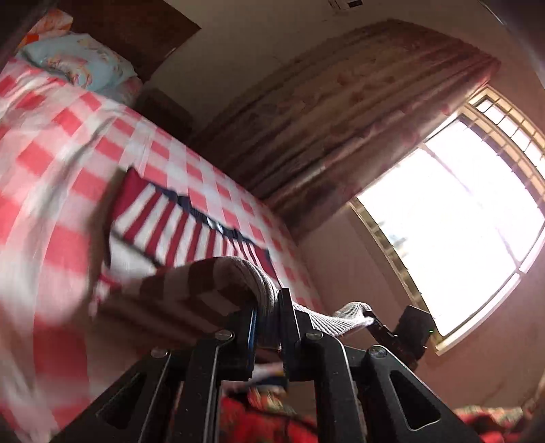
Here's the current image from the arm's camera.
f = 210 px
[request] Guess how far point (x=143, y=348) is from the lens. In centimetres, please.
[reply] Around 16.6 centimetres.
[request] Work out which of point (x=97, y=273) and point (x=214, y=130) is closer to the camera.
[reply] Point (x=97, y=273).
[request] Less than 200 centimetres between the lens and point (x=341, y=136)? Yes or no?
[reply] Yes.
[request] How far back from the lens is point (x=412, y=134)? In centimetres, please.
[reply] Around 66.3 centimetres.
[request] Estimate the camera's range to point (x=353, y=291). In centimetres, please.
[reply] Around 72.1 centimetres.
